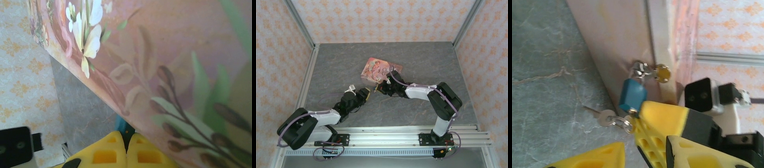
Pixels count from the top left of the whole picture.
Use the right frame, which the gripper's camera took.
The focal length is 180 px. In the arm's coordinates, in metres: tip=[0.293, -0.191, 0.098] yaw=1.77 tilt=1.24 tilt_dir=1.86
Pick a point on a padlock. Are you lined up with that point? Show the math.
Padlock: at (632, 97)
Where the gripper would land if lowered vertically: (522, 116)
Error right in the image ≈ 0.048 m
Error up in the image ≈ 0.001 m
Image right, in the arm's axes = (cos(yaw), sin(yaw)) = (cos(1.77), sin(1.77)) = (-0.198, 0.980)
Image up, in the arm's axes = (-sin(yaw), cos(yaw)) = (-0.980, -0.198)
Move = error right × image right + error up × image up = 0.048 × (-0.198, 0.980) + 0.001 × (-0.980, -0.198) = (-0.010, 0.047) m
New position = tip + move = (0.293, -0.191) + (-0.010, 0.047) = (0.283, -0.144) m
Length of the move = √((-0.010)² + 0.047²) = 0.048 m
Lined up (within 0.02 m)? 0.048 ≥ 0.02, so no
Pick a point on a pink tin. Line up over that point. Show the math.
Pink tin: at (612, 22)
Where the gripper would land if lowered vertically: (522, 116)
Error right in the image ≈ 0.064 m
Error up in the image ≈ 0.056 m
Image right, in the arm's axes = (cos(yaw), sin(yaw)) = (cos(1.77), sin(1.77)) = (-0.198, 0.980)
Image up, in the arm's axes = (-sin(yaw), cos(yaw)) = (-0.980, -0.198)
Move = error right × image right + error up × image up = 0.064 × (-0.198, 0.980) + 0.056 × (-0.980, -0.198) = (-0.068, 0.052) m
New position = tip + move = (0.293, -0.191) + (-0.068, 0.052) = (0.225, -0.139) m
Length of the move = √((-0.068)² + 0.052²) = 0.086 m
Lined up already (within 0.02 m)? 0.086 ≥ 0.02, so no
